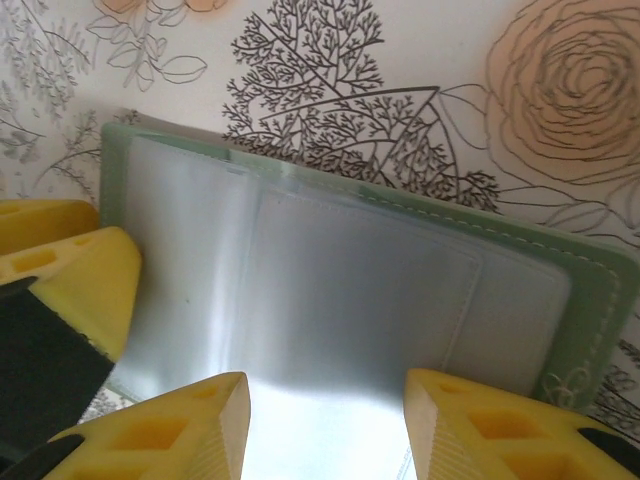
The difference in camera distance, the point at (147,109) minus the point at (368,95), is 4.1 centimeters.
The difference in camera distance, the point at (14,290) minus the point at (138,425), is 2.5 centimeters.
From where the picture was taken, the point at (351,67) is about 9.5 centimeters away.
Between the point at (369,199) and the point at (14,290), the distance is 8.9 centimeters.
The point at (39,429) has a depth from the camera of 10.5 centimeters.
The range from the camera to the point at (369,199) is 9.5 centimeters.
